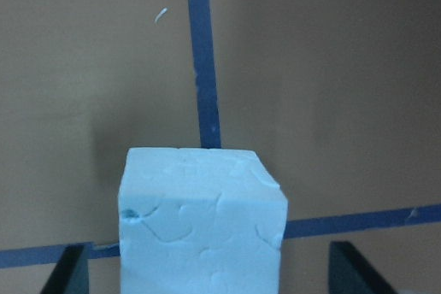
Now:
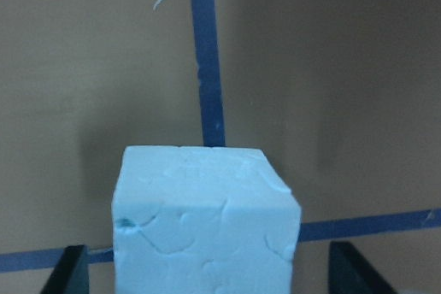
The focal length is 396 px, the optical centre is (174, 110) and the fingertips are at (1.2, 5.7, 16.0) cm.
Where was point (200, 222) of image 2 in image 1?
[197, 213]
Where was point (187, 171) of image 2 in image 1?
[186, 169]
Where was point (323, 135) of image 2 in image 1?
[312, 136]
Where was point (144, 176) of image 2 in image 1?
[146, 173]
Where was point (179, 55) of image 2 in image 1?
[179, 64]
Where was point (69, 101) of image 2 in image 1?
[77, 106]
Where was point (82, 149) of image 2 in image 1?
[89, 150]
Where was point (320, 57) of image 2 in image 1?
[309, 63]
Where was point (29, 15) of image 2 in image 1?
[40, 27]
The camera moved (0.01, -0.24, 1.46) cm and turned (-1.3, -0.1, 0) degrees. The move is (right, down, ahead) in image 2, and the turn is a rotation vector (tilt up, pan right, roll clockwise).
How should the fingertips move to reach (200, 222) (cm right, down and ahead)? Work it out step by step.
In image 1: (197, 213)
Lens distortion: small
Without the rotation = (197, 213) rotated by (1.3, 0.1, 0) degrees = (198, 203)
Disparity in y = 203 − 222 = -19 px
Pixels from centre = 203 − 110 = 93 px
Depth = (focal length × move down − pixels from centre × move ahead) ÷ disparity = (396 × (-0.24) − 93 × 1.46) ÷ (-19) = (-95.04 − 135.78) ÷ (-19) = -230.82 ÷ (-19) = 12.1 cm
Right of the camera = (x − centre x) × depth ÷ focal length = (200 − 174) × 12.1 ÷ 396 = 0.8 cm
Down from the camera = (y − centre y) × depth ÷ focal length = (222 − 110) × 12.1 ÷ 396 = 3.4 cm
Offset = (right, down, depth) − fingertips = (0.8, 3.4, 12.1) − (1.2, 5.7, 16.0) = (-0.4, -2.3, -3.9) cm
Between the fingers? no
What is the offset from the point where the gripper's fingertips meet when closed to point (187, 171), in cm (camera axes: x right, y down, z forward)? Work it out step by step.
In image 1: (186, 169)
Lens distortion: small
Without the rotation = (186, 169) rotated by (1.3, 0.1, 0) degrees = (187, 160)
Disparity in y = 160 − 171 = -11 px
Pixels from centre = 160 − 110 = 50 px
Depth = (focal length × move down − pixels from centre × move ahead) ÷ disparity = (396 × (-0.24) − 50 × 1.46) ÷ (-11) = (-95.04 − 73) ÷ (-11) = -168.04 ÷ (-11) = 15.3 cm
Right of the camera = (x − centre x) × depth ÷ focal length = (187 − 174) × 15.3 ÷ 396 = 0.5 cm
Down from the camera = (y − centre y) × depth ÷ focal length = (171 − 110) × 15.3 ÷ 396 = 2.4 cm
Offset = (right, down, depth) − fingertips = (0.5, 2.4, 15.3) − (1.2, 5.7, 16.0) = (-0.7, -3.3, -0.7) cm
Between the fingers? no
